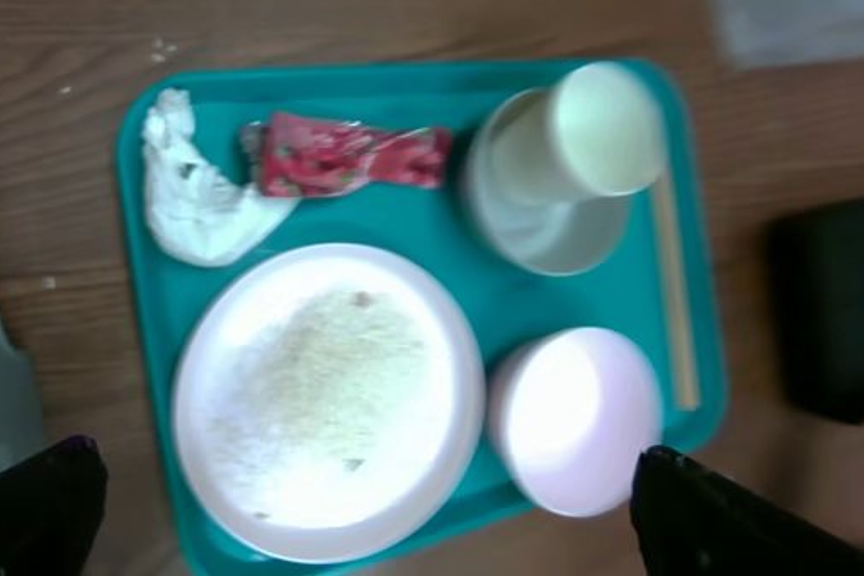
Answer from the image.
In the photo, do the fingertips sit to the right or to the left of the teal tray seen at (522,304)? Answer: left
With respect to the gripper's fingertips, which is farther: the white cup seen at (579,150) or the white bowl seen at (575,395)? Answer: white bowl
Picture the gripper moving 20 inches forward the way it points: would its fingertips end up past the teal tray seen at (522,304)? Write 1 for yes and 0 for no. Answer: 1
